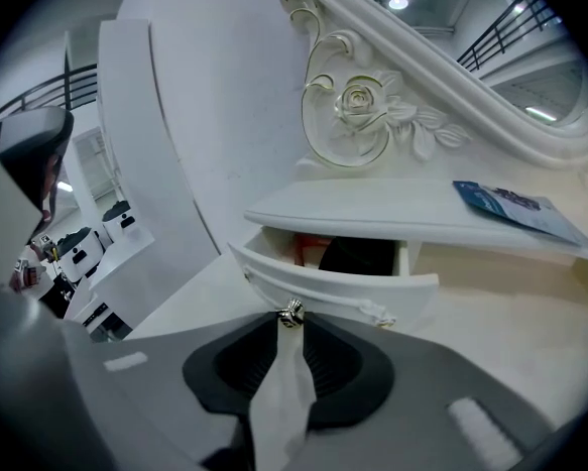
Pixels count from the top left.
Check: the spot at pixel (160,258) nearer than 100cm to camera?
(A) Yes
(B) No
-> A
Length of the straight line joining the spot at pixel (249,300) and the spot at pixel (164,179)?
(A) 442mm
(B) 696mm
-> B
